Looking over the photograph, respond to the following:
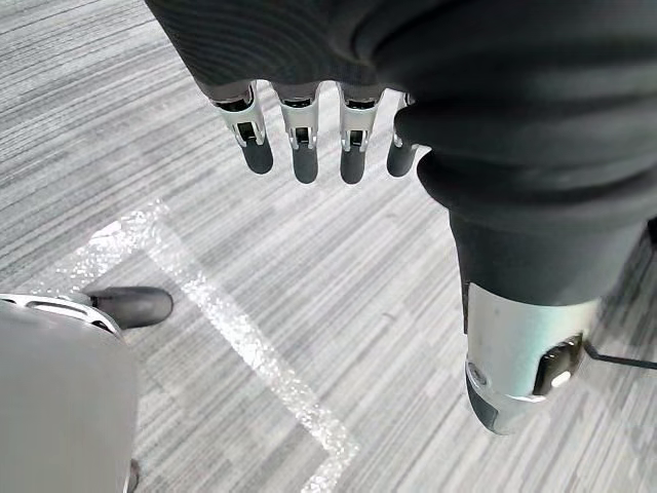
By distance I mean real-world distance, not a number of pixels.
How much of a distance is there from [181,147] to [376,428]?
67.9 cm

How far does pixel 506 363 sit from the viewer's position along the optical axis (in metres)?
0.08

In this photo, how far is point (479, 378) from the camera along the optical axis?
0.09m

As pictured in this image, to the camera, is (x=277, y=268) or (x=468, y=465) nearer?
(x=277, y=268)

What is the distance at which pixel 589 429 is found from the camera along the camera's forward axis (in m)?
1.03

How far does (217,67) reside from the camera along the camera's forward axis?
0.09 metres

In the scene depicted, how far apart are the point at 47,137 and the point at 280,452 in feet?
2.14

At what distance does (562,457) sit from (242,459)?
3.245 ft

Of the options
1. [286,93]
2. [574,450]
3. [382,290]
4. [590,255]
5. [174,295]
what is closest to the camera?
[590,255]

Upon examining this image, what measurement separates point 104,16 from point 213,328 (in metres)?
0.56

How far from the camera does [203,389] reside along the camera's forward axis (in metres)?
0.54

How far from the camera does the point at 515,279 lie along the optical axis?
0.222 feet

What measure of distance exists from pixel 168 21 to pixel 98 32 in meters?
0.65

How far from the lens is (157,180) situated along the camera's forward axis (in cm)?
53.1

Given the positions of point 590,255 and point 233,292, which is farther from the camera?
point 233,292

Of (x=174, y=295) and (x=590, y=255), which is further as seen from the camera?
(x=174, y=295)

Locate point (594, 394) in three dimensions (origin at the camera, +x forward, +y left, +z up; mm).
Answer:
(1063, -889, -475)

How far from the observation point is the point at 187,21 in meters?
0.07

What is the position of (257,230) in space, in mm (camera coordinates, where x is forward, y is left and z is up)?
(592, 152, 50)

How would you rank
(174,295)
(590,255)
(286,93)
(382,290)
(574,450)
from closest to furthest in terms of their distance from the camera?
(590,255)
(286,93)
(174,295)
(382,290)
(574,450)

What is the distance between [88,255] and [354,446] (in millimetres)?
600

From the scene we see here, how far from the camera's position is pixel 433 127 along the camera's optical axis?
2.37 inches

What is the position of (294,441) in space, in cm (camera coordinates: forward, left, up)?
(59.0, 8.0, -35.0)
